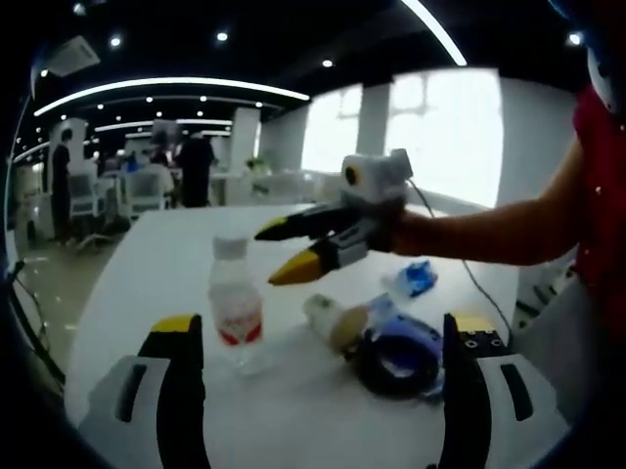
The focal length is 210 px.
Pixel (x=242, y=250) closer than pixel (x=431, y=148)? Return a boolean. True
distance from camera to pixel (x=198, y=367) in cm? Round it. About 6cm.
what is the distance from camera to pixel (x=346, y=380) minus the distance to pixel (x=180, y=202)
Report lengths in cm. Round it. About -210cm.
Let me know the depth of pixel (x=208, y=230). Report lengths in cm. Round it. About 65cm.
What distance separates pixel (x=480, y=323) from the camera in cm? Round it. About 7cm.
